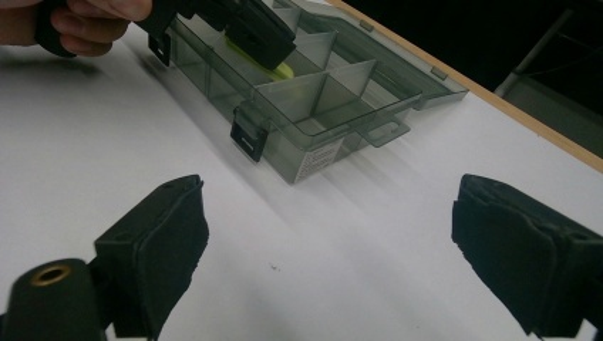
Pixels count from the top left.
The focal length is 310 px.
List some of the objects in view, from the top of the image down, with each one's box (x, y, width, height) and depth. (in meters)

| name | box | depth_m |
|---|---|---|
| transparent plastic compartment box | [168, 0, 298, 183] | 0.210 |
| yellow-green object | [226, 38, 68, 43] | 0.215 |

